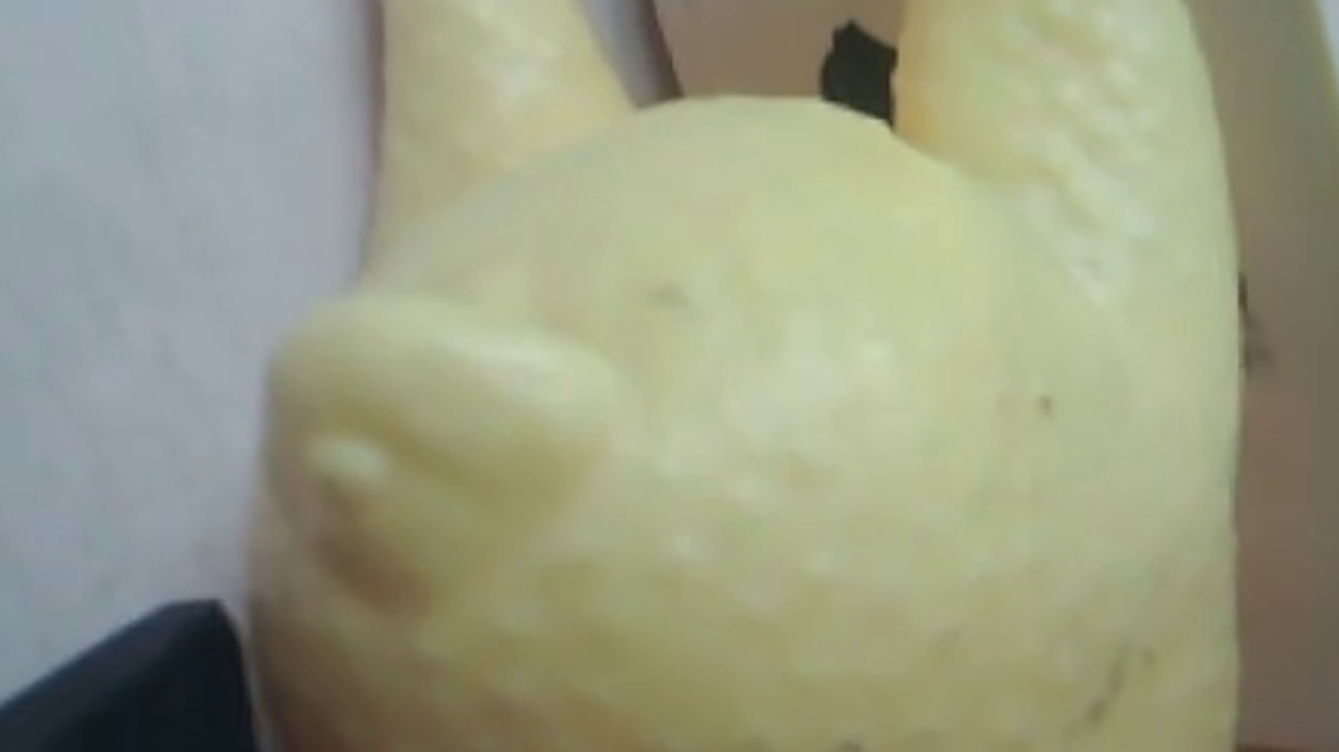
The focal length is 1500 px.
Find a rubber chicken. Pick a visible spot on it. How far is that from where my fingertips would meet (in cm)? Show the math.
Where the fingertips would meet: pixel (853, 700), depth ≈ 12.0 cm
Rubber chicken: pixel (747, 646), depth ≈ 9.8 cm
Forward = object depth − fingertip depth = 9.8 − 12.0 = -2.2 cm
Right of the fingertips ≈ -0.7 cm
Down from the fingertips ≈ -0.9 cm
Distance = √(forward² + right² + down²) = √((-2.2)² + (-0.7)² + (-0.9)²) = 2.5 cm
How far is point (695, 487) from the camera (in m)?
0.098
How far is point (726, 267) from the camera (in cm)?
10.6
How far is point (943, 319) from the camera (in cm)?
11.1
